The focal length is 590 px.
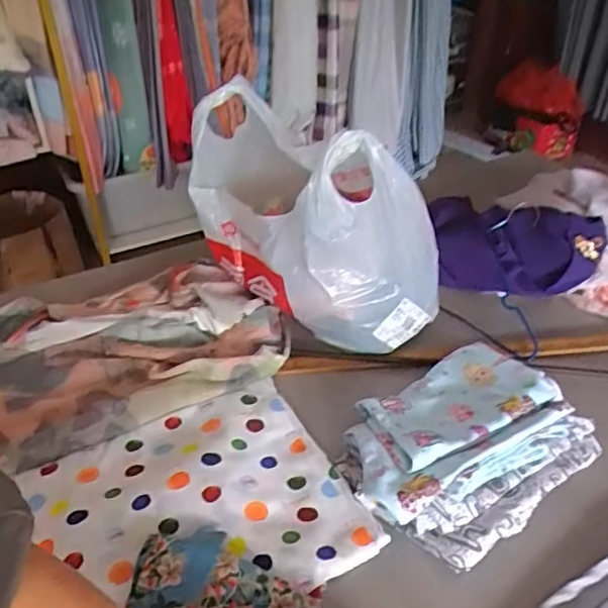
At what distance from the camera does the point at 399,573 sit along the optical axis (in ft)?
1.779

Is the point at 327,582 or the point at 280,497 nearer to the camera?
the point at 327,582

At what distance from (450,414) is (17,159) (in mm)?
1756

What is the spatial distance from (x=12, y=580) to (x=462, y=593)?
382 mm

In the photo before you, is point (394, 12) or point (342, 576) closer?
point (342, 576)

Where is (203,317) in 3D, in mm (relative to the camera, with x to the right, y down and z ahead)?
(-132, 18, 773)

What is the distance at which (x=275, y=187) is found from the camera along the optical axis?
82.8cm

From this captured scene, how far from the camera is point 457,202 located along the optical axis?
1011 mm

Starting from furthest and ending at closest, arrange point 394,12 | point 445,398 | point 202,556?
point 394,12 > point 445,398 > point 202,556

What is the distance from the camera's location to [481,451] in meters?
0.566

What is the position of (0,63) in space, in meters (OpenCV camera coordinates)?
(-0.808, -0.641, 1.573)

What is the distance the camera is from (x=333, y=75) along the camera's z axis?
6.956ft

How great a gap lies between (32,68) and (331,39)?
96.4 cm

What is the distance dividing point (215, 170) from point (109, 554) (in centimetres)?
47.0

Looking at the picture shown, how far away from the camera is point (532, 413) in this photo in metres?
0.610

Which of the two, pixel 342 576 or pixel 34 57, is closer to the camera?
pixel 342 576

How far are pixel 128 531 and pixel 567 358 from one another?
1.815 ft

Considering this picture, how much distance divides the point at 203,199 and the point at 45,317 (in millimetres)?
273

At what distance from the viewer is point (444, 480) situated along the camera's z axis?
546mm

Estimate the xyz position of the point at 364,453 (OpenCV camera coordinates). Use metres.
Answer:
(0.060, 0.151, 0.594)

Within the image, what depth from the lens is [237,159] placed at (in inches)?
29.90

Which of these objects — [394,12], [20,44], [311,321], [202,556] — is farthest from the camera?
[394,12]

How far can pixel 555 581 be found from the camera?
20.66 inches
